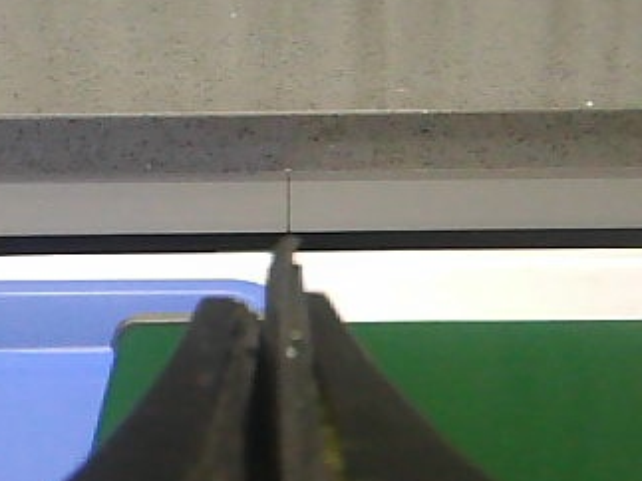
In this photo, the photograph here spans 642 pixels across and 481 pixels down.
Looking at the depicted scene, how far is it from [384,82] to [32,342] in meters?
0.270

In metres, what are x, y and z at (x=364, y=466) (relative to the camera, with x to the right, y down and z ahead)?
(0.003, 0.018, 0.081)

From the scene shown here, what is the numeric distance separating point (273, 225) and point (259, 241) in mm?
15

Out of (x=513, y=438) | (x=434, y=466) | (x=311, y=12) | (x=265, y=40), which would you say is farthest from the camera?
(x=311, y=12)

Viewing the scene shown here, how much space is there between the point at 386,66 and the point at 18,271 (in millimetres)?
273

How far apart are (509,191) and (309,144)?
5.09 inches

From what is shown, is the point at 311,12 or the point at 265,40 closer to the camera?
the point at 265,40

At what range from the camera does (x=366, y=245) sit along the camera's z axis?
633 mm

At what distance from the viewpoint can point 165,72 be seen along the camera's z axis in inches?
25.03

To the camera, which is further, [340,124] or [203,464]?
[340,124]

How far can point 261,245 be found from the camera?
0.627 meters

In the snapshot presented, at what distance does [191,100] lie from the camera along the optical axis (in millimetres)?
595

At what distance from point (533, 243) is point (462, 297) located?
0.082 meters

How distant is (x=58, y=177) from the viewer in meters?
0.592

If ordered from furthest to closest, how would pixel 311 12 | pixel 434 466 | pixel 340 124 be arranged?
1. pixel 311 12
2. pixel 340 124
3. pixel 434 466

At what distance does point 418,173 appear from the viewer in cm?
60.4

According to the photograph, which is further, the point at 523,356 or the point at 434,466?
the point at 523,356

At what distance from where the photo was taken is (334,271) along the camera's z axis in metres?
0.606

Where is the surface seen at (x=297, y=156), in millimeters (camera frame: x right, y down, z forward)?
(-14, -51, 592)

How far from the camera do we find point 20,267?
602mm

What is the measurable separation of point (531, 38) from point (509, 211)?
0.149 m

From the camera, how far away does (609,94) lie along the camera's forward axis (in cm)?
60.1

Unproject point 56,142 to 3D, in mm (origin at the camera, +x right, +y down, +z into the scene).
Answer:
(-160, -59, 578)
